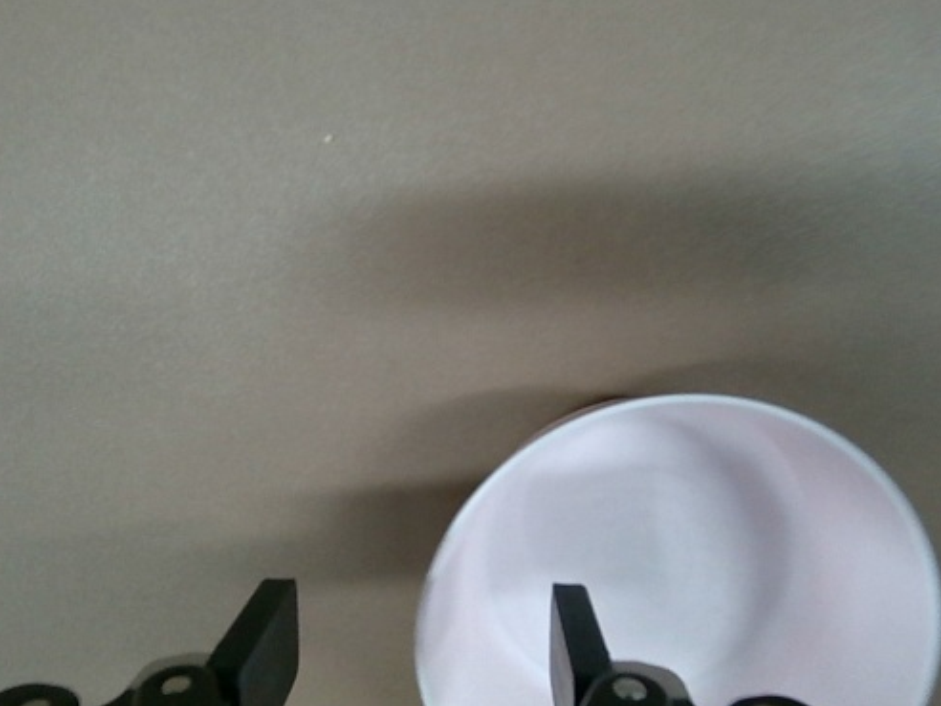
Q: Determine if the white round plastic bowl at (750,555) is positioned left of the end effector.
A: Nope
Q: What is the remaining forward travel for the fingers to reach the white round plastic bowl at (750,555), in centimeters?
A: Approx. 4.1 centimeters.
